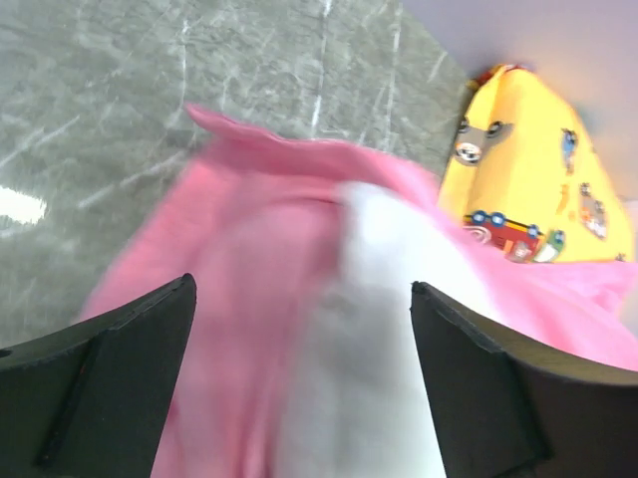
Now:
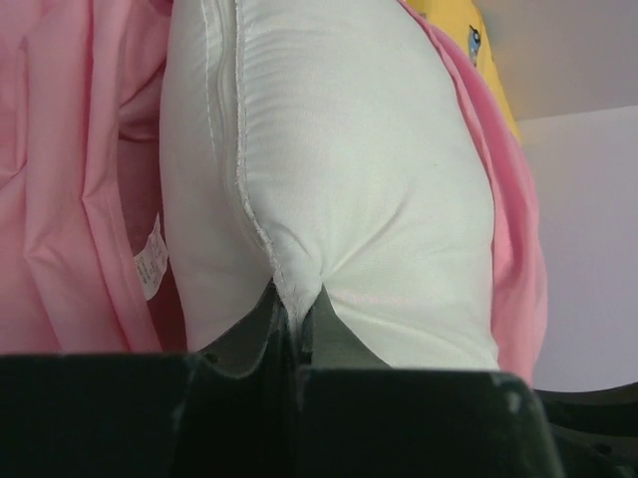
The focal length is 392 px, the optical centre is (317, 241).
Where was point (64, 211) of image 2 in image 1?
hidden
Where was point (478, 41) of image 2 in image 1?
[574, 141]
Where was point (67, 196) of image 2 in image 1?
hidden
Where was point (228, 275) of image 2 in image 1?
out of view
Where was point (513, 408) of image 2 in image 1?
on the gripper
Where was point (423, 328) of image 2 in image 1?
out of view
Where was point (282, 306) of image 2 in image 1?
on the gripper
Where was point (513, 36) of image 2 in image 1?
[618, 127]
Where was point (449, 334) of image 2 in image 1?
out of view
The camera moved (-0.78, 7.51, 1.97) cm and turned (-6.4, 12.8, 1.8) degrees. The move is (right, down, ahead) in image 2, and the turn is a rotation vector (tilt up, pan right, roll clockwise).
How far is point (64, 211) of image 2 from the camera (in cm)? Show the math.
In image 1: hidden, so can't triangulate
Depth by eye ≈ 21.1 cm
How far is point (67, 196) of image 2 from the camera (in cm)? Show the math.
In image 1: hidden, so can't triangulate
Depth by eye ≈ 21.3 cm
